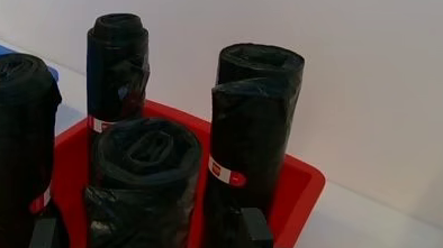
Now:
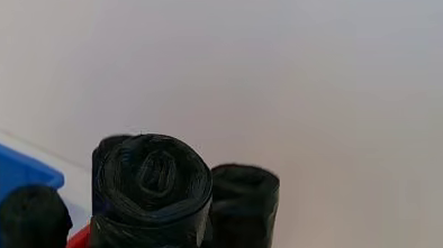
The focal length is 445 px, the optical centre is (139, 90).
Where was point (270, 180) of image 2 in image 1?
[294, 59]
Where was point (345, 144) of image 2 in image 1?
[373, 38]
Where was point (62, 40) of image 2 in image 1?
out of view
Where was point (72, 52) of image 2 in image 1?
out of view
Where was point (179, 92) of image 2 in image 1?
out of view
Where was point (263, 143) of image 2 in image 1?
[279, 39]
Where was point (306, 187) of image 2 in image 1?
[323, 89]
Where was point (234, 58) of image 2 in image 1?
out of view
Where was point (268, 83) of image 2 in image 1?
out of view
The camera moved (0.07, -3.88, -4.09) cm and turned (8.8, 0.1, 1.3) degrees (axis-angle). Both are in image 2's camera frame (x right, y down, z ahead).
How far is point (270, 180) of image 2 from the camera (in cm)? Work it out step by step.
Same point in image 1: (294, 59)
Lens distortion: small
With the camera's turn undone = (294, 59) rotated by (-8.8, -0.1, -1.3) degrees = (293, 124)
Shift in y = 124 - 180 = -56 px
Pixels from centre = 124 - 90 = 34 px
Depth = (focal length × move down - pixels from centre × move ahead) / shift = (445 × (-3.88) - 34 × (-4.09)) / (-56) = (-1726.6 - (-139.06)) / (-56) = -1587.54 / (-56) = 28.3 cm
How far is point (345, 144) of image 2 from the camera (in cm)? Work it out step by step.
Same point in image 1: (373, 38)
Lens distortion: small
With the camera's turn undone = (373, 38) rotated by (-8.8, -0.1, -1.3) degrees = (370, 101)
Shift in y = 101 - 144 = -43 px
Pixels from centre = 101 - 90 = 11 px
Depth = (focal length × move down - pixels from centre × move ahead) / shift = (445 × (-3.88) - 11 × (-4.09)) / (-43) = (-1726.6 - (-44.99)) / (-43) = -1681.61 / (-43) = 39.1 cm
